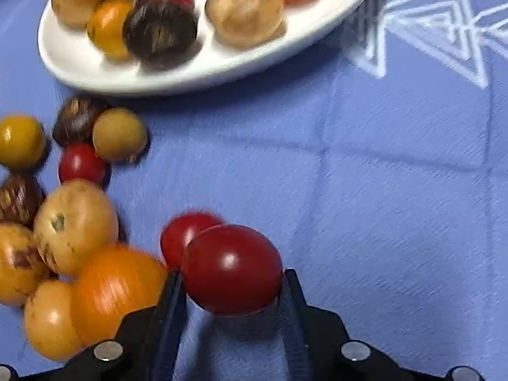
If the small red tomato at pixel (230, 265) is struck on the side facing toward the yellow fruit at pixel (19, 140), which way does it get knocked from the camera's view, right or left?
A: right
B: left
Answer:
A
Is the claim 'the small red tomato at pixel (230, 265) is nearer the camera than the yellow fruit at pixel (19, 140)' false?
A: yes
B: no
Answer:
B
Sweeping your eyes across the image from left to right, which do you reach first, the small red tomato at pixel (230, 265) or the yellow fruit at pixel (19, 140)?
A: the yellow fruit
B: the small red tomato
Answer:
A
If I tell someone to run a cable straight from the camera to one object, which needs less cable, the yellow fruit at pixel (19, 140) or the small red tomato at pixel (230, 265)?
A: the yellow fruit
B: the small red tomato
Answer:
B
